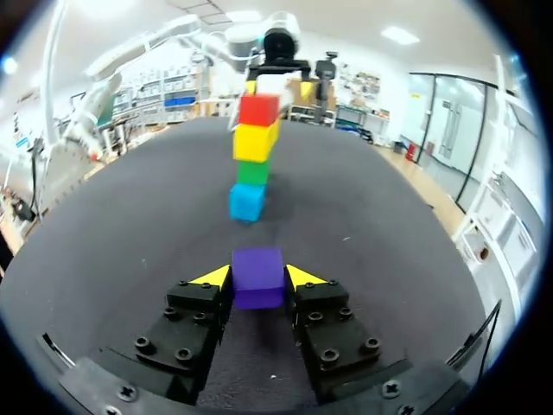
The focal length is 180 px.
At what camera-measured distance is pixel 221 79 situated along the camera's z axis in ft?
12.177

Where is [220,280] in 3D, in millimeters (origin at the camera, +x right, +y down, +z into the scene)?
(-22, 40, 84)

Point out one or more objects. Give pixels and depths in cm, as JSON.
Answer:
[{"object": "purple cube", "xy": [257, 275], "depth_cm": 9.4}]

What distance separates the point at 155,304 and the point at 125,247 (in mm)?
75

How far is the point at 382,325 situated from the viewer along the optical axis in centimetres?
9.7

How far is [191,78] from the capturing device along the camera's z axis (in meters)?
3.556

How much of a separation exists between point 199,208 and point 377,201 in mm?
252

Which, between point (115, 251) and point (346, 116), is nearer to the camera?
point (115, 251)

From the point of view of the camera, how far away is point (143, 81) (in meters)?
3.574

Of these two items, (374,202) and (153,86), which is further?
(153,86)

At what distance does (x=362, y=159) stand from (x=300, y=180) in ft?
0.739

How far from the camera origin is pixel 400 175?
34.3 cm

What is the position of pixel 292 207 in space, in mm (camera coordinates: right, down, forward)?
(33, 8, 216)

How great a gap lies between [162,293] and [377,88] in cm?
522.2

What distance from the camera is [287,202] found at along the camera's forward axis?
22.5cm

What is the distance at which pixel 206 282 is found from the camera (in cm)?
8.1

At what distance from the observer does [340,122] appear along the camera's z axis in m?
3.729

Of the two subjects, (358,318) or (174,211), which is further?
(174,211)
